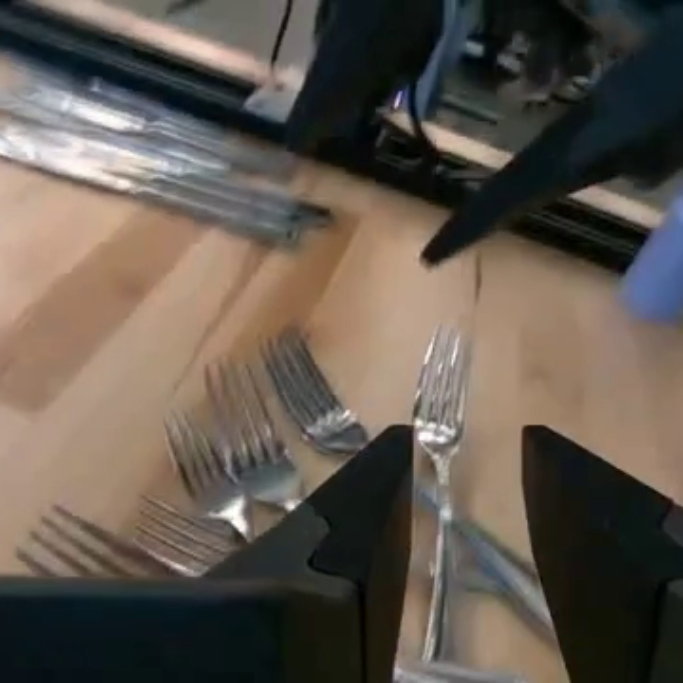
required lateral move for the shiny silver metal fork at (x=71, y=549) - left
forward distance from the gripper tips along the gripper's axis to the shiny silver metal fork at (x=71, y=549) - 3.5 in
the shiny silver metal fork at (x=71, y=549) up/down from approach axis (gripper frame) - down by 3.6 in
